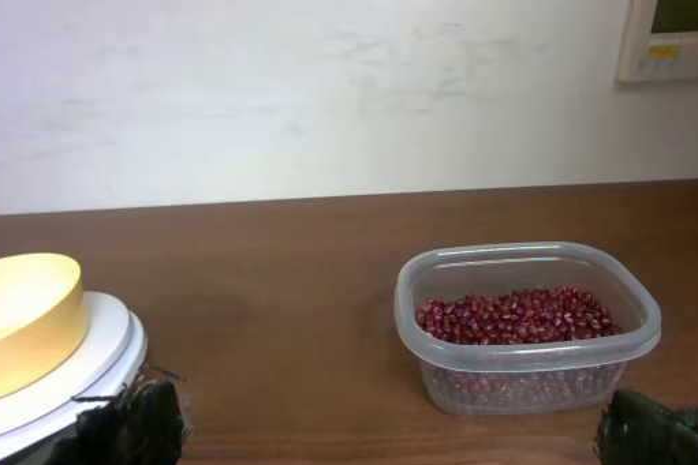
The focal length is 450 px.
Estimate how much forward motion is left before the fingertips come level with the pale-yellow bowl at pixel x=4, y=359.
I'd say 5.1 inches.
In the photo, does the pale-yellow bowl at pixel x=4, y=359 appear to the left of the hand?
yep
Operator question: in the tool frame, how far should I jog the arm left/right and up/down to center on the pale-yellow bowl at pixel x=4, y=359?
Move 9.0 inches left and 3.7 inches down.
